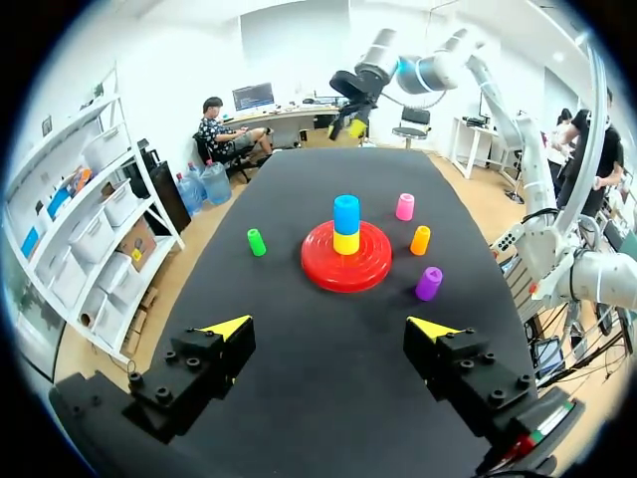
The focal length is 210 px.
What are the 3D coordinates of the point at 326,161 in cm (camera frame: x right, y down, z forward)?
(-0.6, -31.0, 75.6)

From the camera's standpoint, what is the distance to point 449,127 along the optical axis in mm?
2206

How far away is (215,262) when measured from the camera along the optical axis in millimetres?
407

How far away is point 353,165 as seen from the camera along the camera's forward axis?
714 millimetres

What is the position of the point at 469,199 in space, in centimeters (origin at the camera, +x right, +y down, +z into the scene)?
(137.4, -42.8, 168.4)

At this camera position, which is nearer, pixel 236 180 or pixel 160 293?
pixel 160 293

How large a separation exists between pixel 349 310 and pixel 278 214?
0.31 metres

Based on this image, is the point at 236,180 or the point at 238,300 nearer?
the point at 238,300

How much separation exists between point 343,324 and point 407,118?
211.4 cm

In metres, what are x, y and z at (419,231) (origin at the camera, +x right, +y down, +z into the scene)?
(0.171, -0.022, 0.368)

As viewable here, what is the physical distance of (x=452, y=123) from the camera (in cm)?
214.9

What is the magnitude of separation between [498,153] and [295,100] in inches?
116.59

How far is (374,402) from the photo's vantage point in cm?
21.0

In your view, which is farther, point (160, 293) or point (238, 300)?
point (160, 293)

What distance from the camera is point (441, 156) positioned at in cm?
253.4

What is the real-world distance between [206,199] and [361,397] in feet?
7.41

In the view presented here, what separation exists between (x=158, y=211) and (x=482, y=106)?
3605 mm

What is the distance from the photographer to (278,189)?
615mm

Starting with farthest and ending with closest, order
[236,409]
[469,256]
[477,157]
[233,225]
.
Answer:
1. [477,157]
2. [233,225]
3. [469,256]
4. [236,409]

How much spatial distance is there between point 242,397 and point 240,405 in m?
0.01

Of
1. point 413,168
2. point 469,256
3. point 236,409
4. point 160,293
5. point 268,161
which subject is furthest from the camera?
point 160,293

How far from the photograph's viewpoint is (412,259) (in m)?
0.39

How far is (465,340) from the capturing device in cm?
7.3
